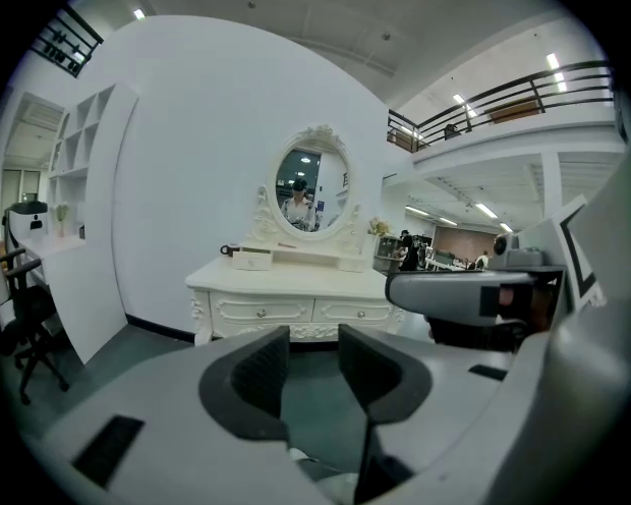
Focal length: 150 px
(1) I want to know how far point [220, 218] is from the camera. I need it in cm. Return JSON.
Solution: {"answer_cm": 82}
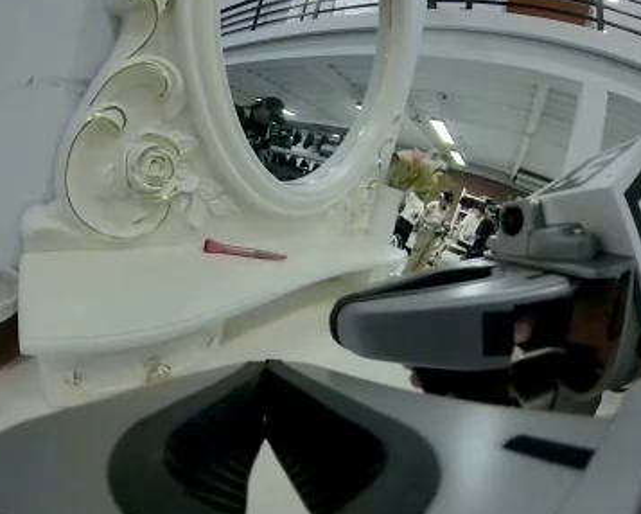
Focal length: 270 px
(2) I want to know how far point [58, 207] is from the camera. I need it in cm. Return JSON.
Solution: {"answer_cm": 17}
